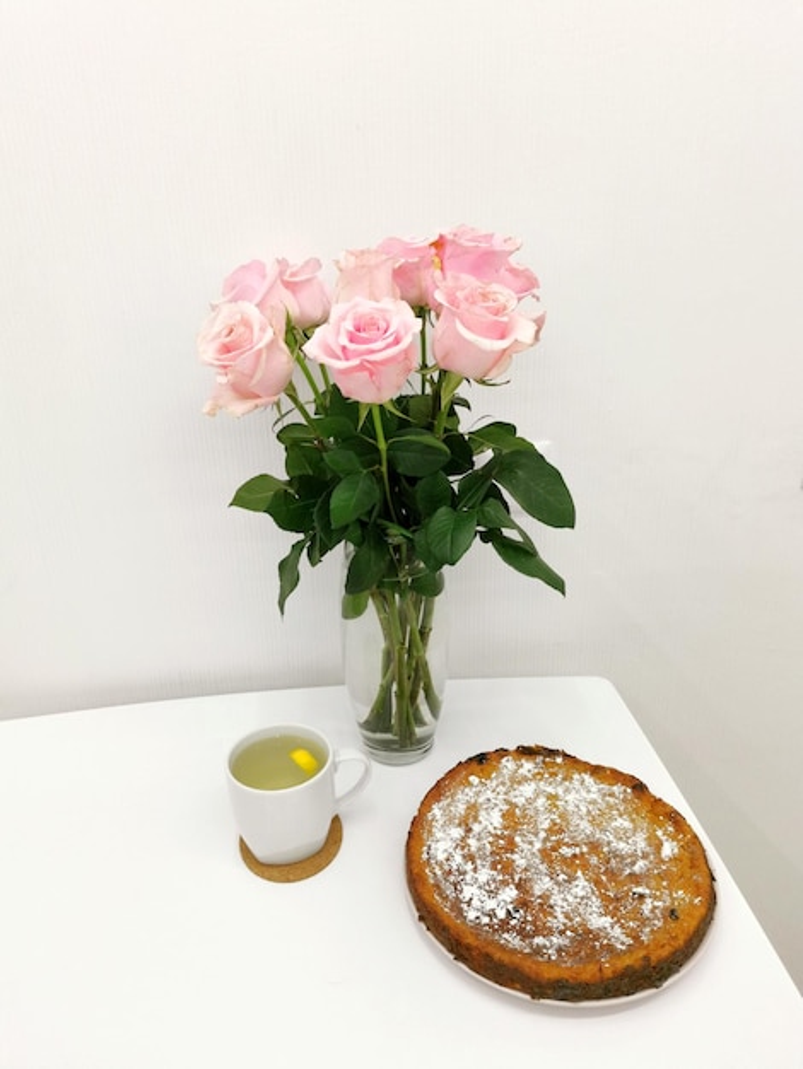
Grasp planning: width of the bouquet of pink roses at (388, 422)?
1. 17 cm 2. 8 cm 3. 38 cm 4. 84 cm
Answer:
3
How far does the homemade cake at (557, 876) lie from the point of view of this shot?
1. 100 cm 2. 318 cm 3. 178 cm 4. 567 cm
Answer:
1
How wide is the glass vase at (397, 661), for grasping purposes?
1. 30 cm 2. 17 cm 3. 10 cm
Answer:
3
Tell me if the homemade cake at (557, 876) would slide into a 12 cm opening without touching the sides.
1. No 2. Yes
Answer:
1
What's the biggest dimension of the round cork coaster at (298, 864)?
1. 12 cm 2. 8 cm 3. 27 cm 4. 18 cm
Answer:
2
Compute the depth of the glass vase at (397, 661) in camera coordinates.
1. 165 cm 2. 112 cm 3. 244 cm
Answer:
2
